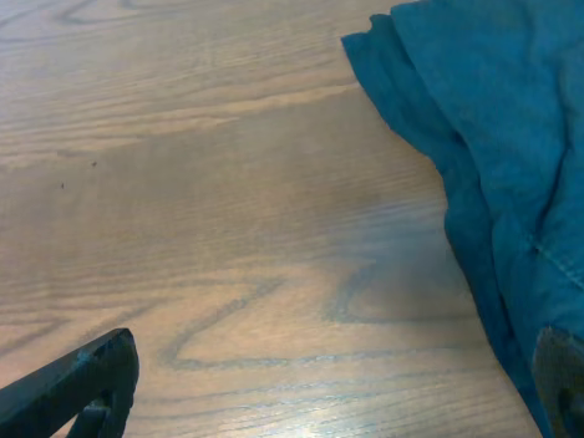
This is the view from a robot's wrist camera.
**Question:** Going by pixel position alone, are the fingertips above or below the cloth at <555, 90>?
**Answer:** below

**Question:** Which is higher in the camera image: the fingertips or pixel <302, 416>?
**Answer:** the fingertips

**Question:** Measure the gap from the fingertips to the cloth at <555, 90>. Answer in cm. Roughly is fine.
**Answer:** 35 centimetres

